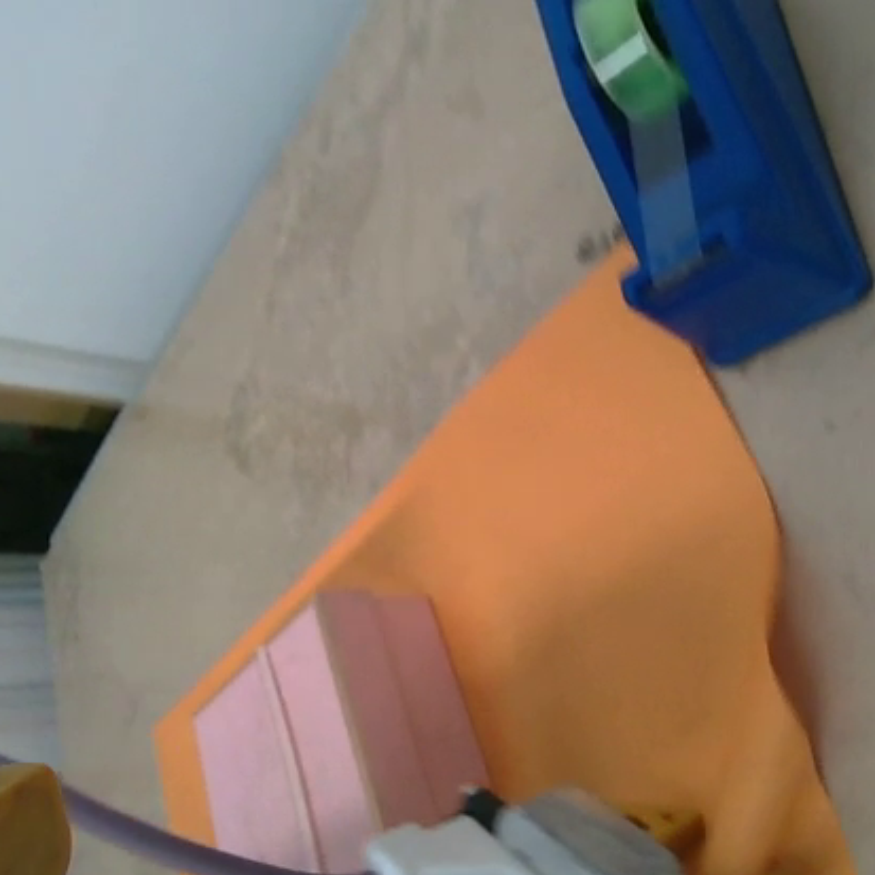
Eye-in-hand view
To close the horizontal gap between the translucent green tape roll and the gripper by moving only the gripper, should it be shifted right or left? right
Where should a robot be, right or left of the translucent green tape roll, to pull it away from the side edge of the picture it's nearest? left
